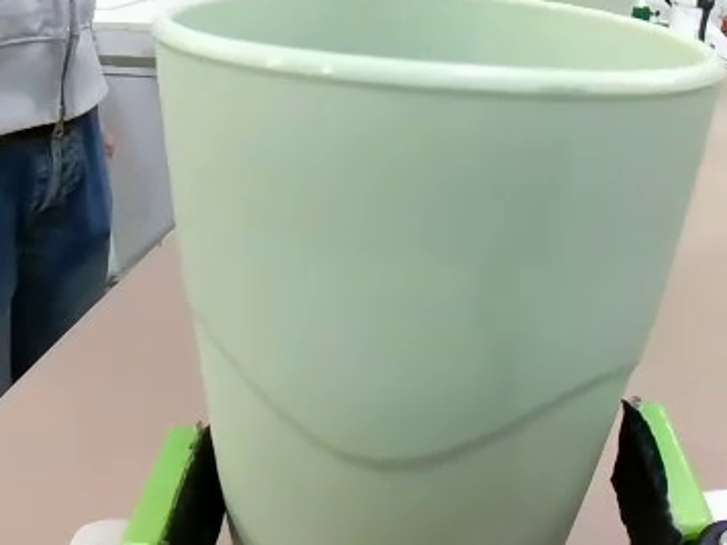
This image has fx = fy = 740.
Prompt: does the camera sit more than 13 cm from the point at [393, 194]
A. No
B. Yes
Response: A. No

